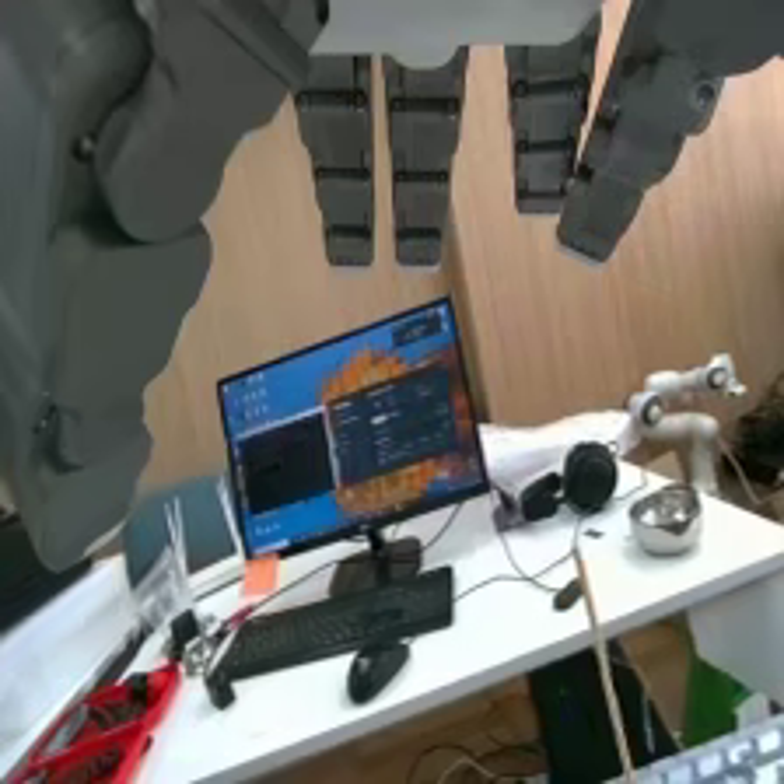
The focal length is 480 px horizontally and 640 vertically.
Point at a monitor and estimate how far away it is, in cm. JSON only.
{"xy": [372, 428], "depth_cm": 102.9}
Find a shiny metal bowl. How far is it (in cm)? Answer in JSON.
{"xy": [666, 519], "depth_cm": 75.4}
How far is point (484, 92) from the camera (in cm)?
254.6
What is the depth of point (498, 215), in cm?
254.8
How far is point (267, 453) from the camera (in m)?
1.055
